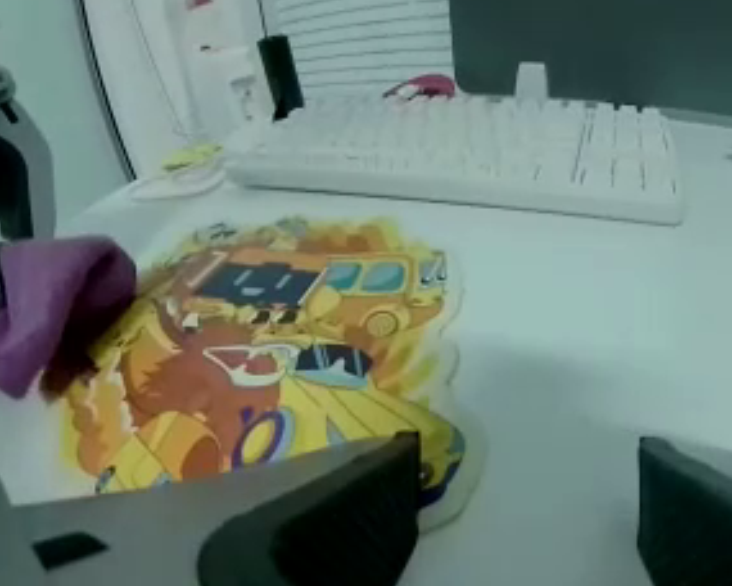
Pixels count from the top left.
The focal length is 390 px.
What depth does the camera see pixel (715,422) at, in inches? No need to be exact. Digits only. 4
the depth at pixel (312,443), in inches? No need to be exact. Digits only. 5
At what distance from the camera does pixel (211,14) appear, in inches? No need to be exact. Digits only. 57
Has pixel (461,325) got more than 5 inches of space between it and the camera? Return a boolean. True
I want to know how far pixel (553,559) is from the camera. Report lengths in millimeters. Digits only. 88
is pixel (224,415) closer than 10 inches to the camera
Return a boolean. True
